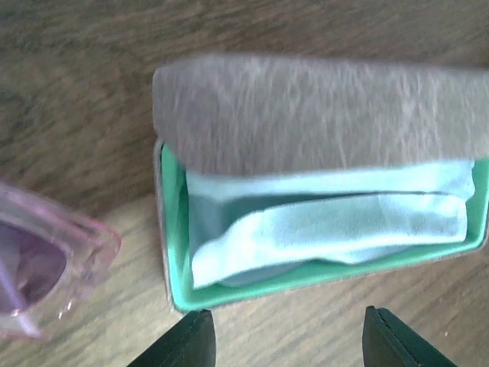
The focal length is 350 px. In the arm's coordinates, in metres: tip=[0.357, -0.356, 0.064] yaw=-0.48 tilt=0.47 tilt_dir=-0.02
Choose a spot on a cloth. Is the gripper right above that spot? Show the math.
Cloth: pixel (259, 226)
Going straight down, the gripper lands at: (245, 273)
Gap right in the picture ~ 0.006 m
Gap up in the picture ~ 0.018 m
Picture right, in the arm's axes = (cos(yaw), sin(yaw)) = (cos(-0.48), sin(-0.48)) = (0.887, -0.462)
Picture up, in the arm's axes = (-sin(yaw), cos(yaw)) = (0.462, 0.887)
Move = gap right * picture right + gap up * picture up = 0.006 * (0.887, -0.462) + 0.018 * (0.462, 0.887) = (0.014, 0.013) m
New position = tip + move = (0.357, -0.356) + (0.014, 0.013) = (0.371, -0.343) m
Length of the move = sqrt(0.014**2 + 0.013**2) = 0.019 m
Lined up (within 0.02 m)? 0.019 < 0.02, so yes
